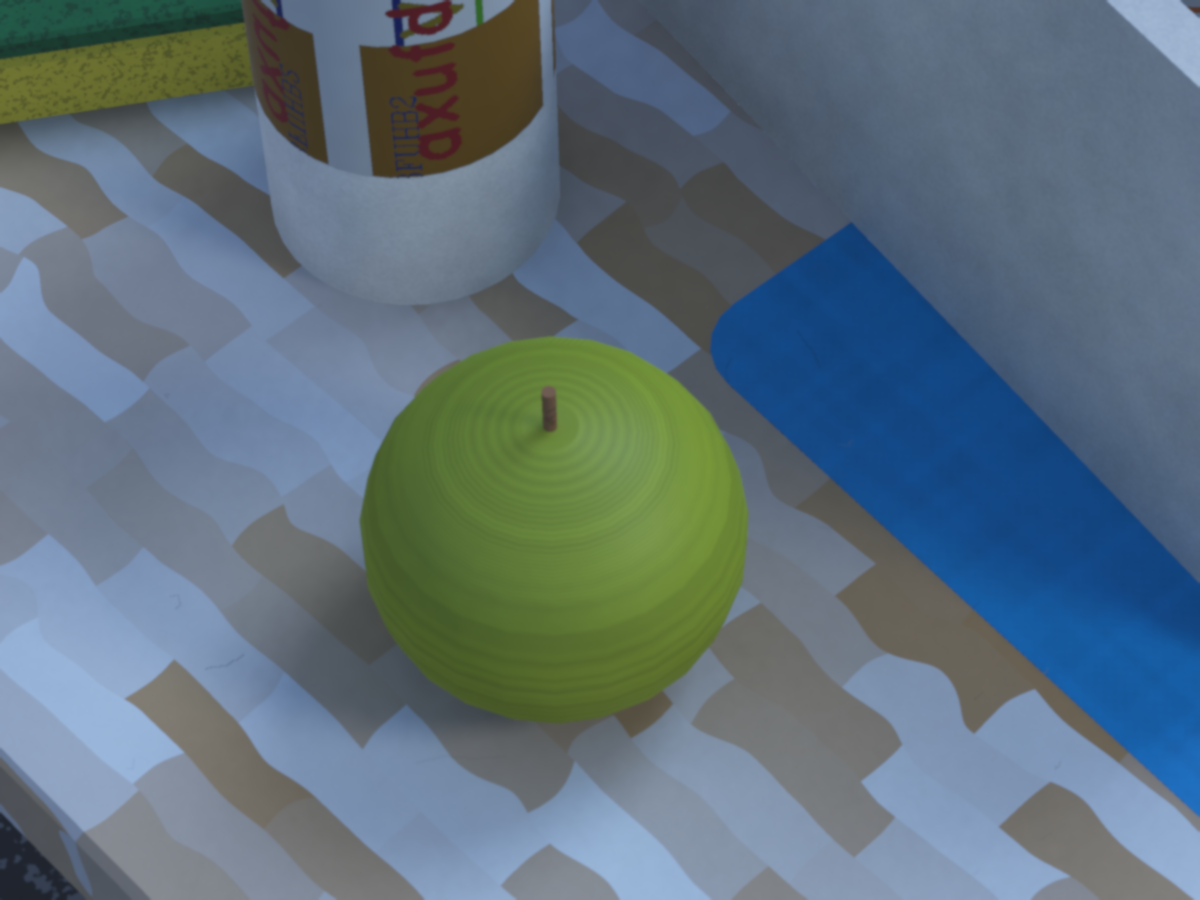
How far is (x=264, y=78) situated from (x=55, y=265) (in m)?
0.071

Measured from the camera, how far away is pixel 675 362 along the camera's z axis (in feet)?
2.218

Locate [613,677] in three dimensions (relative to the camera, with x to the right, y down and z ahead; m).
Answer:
(0.002, 0.040, 0.592)

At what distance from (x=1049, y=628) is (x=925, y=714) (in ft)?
0.100

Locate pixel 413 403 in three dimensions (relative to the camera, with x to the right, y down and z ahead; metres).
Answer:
(-0.033, -0.008, 0.606)

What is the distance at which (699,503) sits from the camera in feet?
1.941

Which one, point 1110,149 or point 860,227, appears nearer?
point 1110,149

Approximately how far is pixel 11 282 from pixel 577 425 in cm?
15.7

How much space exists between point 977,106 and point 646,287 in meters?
0.091

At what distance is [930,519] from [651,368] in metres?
0.077

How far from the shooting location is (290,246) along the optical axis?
2.268ft

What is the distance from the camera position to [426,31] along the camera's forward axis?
62.0 centimetres

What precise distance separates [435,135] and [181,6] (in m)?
0.083

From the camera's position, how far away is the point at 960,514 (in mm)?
654

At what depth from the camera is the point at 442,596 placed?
587 millimetres

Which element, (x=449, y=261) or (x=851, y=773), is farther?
(x=449, y=261)

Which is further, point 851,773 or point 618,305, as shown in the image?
point 618,305

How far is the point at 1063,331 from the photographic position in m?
0.641

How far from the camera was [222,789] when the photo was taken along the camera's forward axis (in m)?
0.621

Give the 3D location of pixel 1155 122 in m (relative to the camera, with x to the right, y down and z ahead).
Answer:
(0.094, -0.056, 0.575)

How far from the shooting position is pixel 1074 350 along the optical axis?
2.102ft
